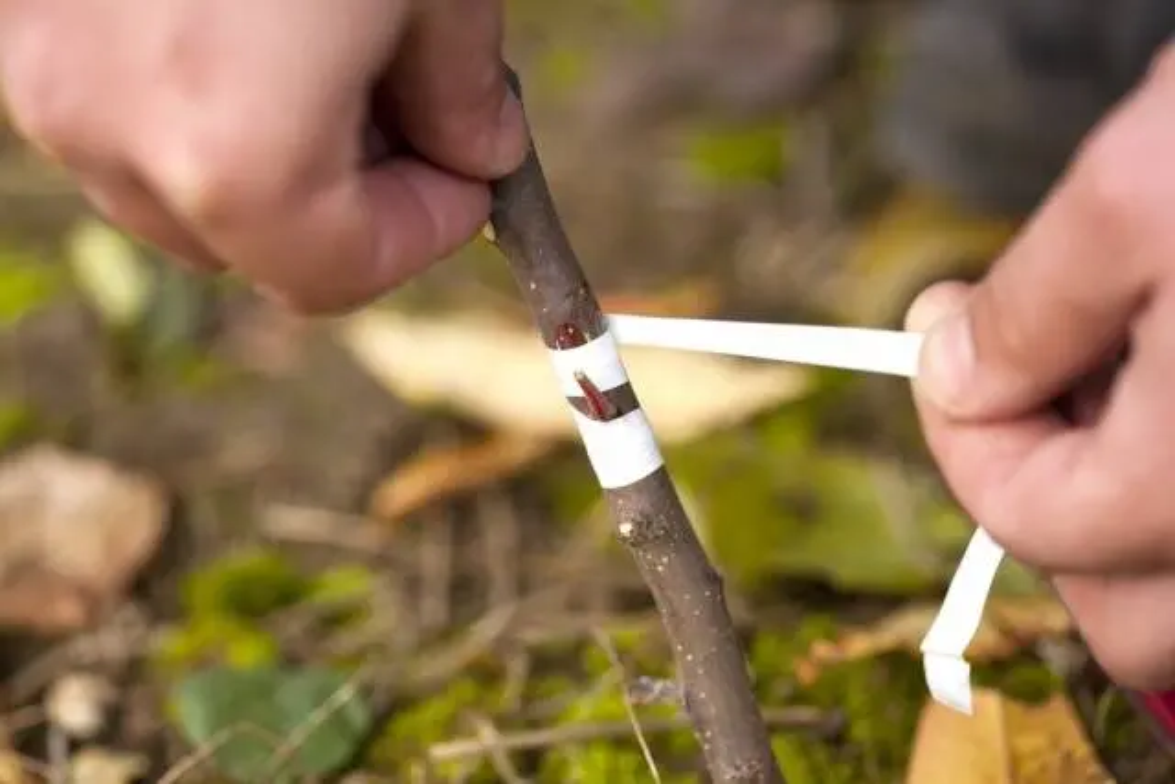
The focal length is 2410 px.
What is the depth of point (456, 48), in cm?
34.3
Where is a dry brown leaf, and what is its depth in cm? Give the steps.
Position in the image: (529, 382)
Endpoints: (342, 342), (801, 393)
Size in the image = sqrt((801 - 342)^2 + (393 - 342)^2) = 462 px
Actual size: about 11.6 cm
Depth = focal length * actual size / size in the image = 2410 * 11.6 / 462 = 60.5 cm
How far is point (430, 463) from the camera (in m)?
0.581
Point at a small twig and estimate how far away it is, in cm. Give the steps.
Position in the image: (619, 733)
Endpoints: (428, 751), (836, 715)
Size in the image = sqrt((836 - 428)^2 + (751 - 715)^2) = 410 px
Actual size: about 7.7 cm
Depth = focal length * actual size / size in the image = 2410 * 7.7 / 410 = 45.3 cm
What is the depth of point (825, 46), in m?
0.782
